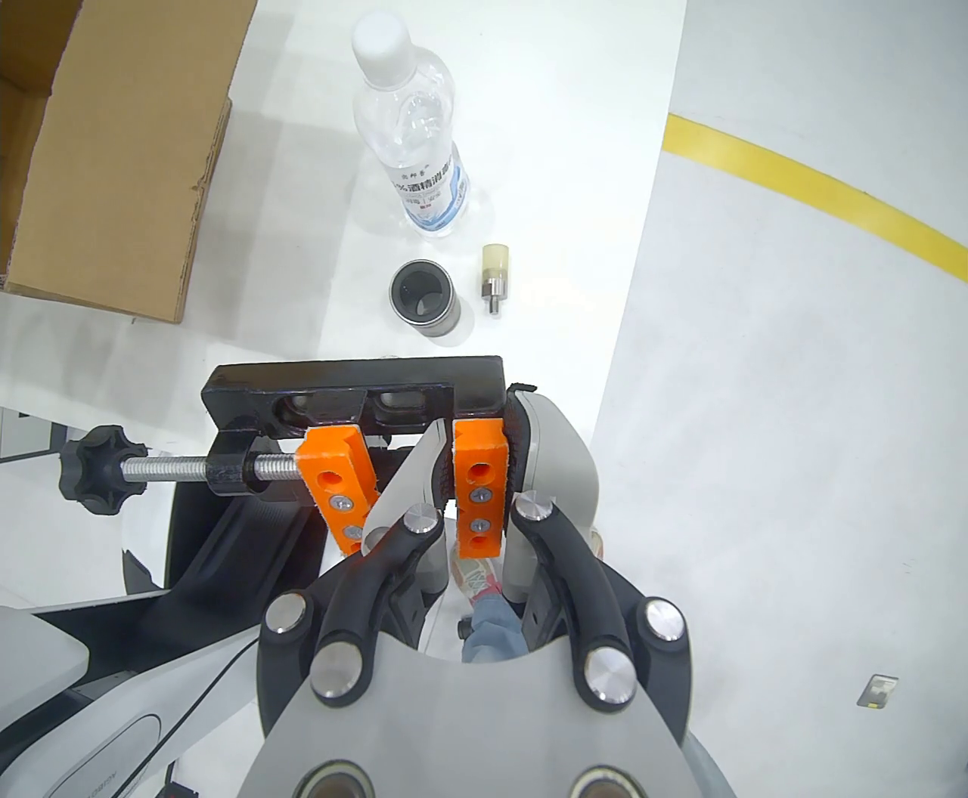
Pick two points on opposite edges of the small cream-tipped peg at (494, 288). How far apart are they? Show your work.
Actual size ~ 6.7 cm
Edge pixels: (494, 314), (495, 244)
Apparent size = sqrt((495 - 494)**2 + (314 - 244)**2) = 70 px
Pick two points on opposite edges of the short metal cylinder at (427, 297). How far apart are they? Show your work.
Actual size ~ 5.1 cm
Edge pixels: (399, 316), (452, 281)
Apparent size = sqrt((452 - 399)**2 + (316 - 281)**2) = 64 px
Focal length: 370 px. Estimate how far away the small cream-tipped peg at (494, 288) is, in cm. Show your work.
Depth = focal length * actual size / apparent size = 370 * 6.7 / 70 = 35.4 cm
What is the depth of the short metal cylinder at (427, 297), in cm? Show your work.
Depth = focal length * actual size / apparent size = 370 * 5.1 / 64 = 29.5 cm
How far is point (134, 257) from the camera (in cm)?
22.8
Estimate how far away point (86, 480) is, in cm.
12.3
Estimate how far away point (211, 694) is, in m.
0.456
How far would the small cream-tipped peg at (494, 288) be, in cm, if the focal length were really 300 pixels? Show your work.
Depth = focal length * actual size / apparent size = 300 * 6.7 / 70 = 28.7 cm
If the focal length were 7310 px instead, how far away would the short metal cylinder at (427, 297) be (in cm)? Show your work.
Depth = focal length * actual size / apparent size = 7310 * 5.1 / 64 = 582.5 cm
